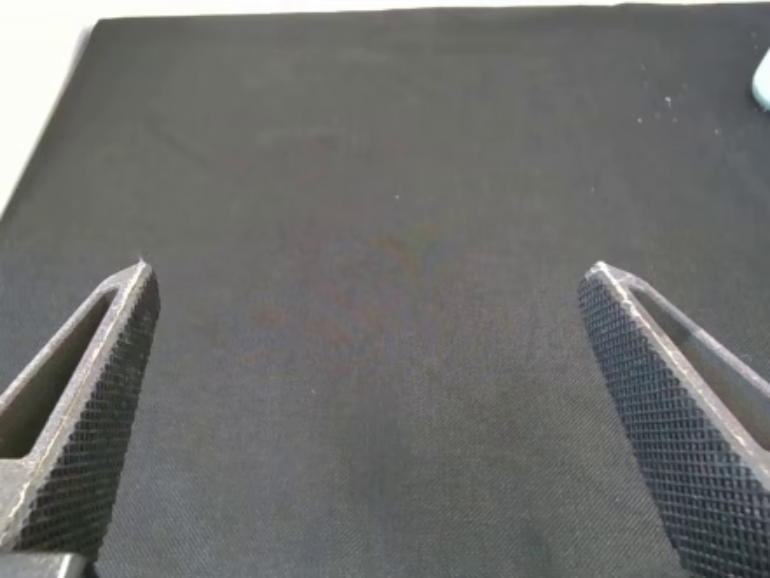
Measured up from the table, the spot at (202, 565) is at 0.0cm.
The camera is 29.9cm above the table.
